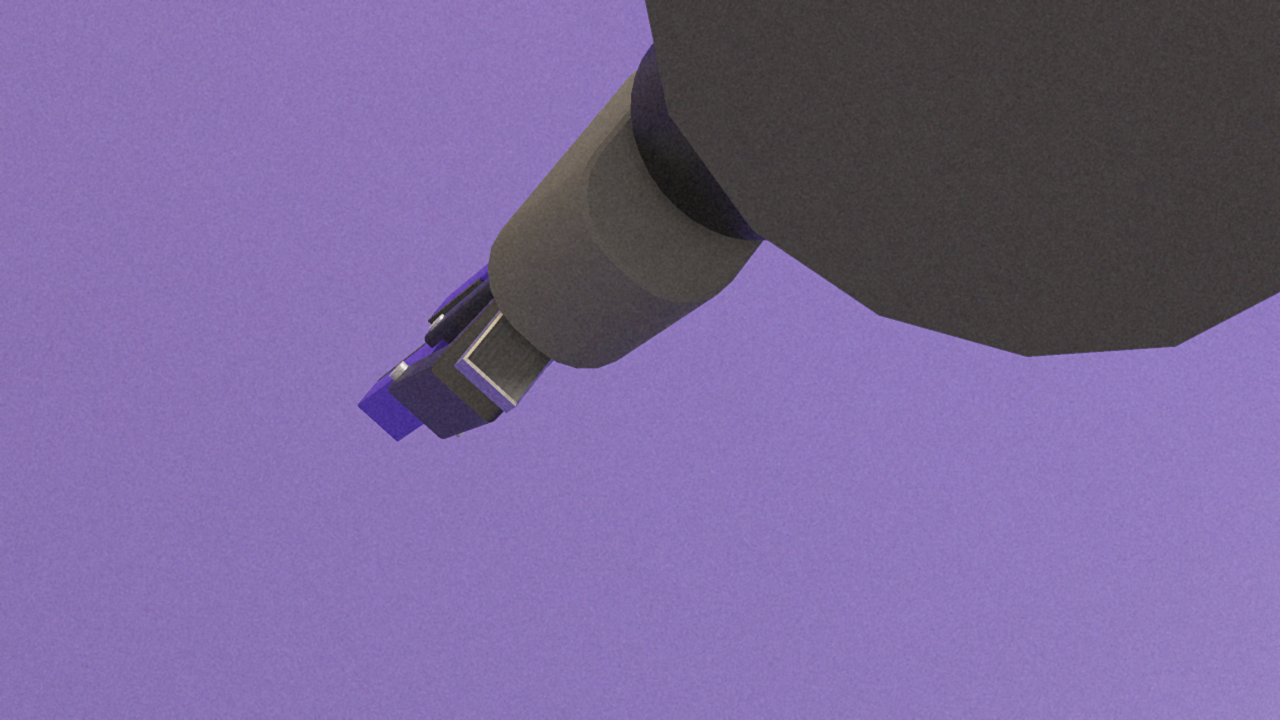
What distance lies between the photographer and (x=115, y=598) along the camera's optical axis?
920 millimetres

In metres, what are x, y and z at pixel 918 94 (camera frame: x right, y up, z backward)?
(0.039, 0.037, -0.388)

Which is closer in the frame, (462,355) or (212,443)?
(462,355)

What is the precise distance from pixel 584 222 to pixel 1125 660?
45.9 cm

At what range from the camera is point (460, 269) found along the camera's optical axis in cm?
103.9

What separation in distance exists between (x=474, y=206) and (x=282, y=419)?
13.2 centimetres

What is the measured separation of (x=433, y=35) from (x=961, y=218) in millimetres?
759

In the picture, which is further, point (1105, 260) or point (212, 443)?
point (212, 443)

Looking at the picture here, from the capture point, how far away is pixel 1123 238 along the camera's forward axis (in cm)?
39.2

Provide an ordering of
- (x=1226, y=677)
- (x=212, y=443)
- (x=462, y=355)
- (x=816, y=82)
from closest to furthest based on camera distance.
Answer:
(x=816, y=82), (x=462, y=355), (x=1226, y=677), (x=212, y=443)

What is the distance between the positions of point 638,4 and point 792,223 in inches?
29.79

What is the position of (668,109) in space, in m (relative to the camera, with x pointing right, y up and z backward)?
(0.004, 0.037, -0.407)

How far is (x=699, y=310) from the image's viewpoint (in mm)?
1027

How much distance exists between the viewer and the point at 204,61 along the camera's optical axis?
1.12 m

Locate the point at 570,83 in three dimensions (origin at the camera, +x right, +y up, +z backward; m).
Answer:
(-0.028, 0.112, -1.120)

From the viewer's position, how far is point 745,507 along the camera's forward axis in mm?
957

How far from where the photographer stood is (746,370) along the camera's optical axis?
3.296 ft

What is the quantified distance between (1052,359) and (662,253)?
1.726ft

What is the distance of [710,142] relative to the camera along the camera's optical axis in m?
0.41

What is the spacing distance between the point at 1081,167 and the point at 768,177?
48 mm

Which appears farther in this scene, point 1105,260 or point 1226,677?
point 1226,677

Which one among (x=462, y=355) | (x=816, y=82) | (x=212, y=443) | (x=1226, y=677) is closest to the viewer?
(x=816, y=82)

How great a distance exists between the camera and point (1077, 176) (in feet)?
1.27
